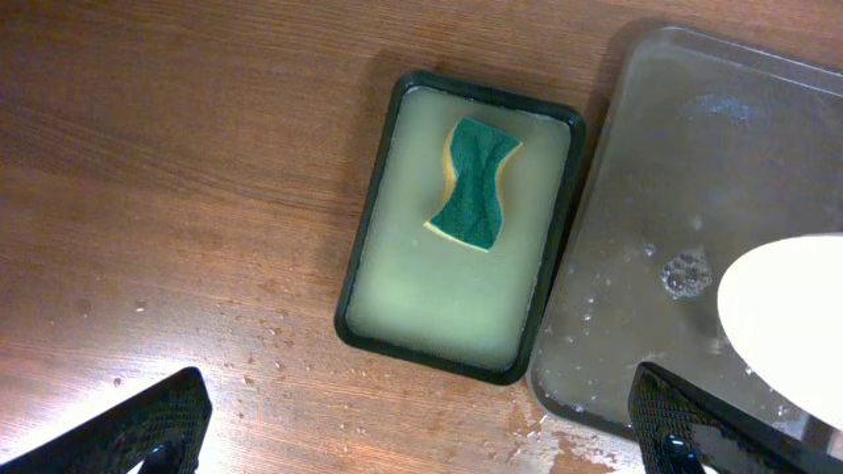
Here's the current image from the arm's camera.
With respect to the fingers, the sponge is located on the right.
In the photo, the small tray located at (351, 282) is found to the left of the gripper.
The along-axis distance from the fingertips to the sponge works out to 12.9 in.
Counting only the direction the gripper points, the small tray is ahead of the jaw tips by 11.7 in.
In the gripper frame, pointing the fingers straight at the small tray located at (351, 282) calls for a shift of 2.9 in left and 6.2 in down.
